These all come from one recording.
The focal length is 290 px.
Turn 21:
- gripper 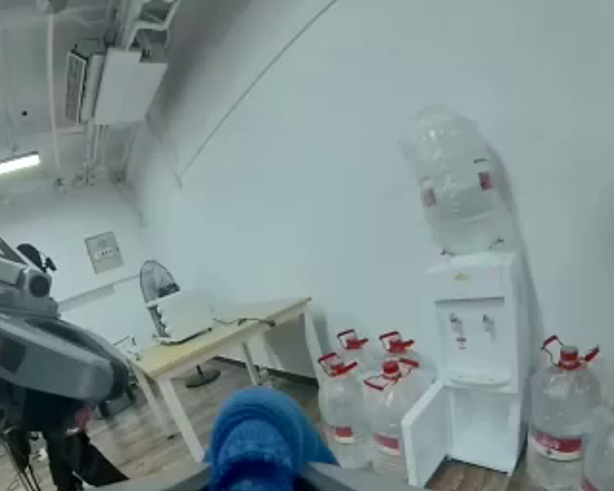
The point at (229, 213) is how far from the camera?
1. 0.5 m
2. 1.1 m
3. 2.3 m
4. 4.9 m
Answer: 3.
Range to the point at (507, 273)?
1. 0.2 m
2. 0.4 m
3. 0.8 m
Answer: 3.
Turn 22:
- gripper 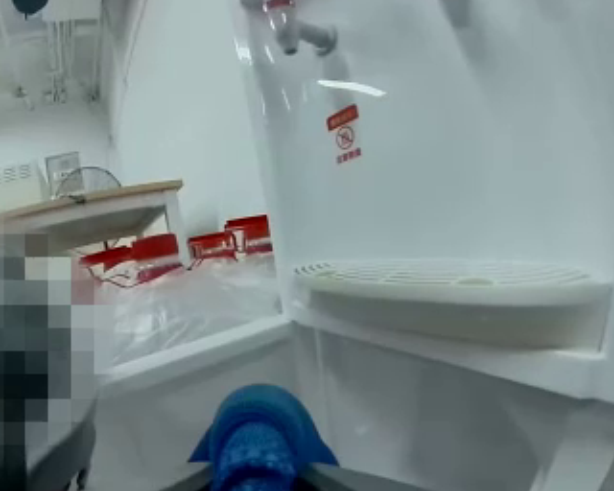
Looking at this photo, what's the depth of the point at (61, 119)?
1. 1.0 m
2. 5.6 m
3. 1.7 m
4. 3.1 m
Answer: 4.
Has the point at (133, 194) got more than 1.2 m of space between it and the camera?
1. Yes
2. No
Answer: 2.
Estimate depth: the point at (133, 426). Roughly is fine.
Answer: 0.2 m
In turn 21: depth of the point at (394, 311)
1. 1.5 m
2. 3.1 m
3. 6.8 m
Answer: 1.
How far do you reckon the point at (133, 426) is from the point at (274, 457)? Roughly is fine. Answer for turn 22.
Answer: 0.2 m
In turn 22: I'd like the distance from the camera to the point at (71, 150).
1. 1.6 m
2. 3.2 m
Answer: 2.
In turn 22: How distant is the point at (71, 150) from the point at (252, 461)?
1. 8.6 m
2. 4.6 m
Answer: 2.
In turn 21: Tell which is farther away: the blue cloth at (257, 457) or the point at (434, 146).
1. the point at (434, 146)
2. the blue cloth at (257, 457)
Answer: 1.
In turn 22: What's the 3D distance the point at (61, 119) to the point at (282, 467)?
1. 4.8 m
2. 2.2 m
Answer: 1.
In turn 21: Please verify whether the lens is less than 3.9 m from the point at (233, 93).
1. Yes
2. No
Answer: 1.
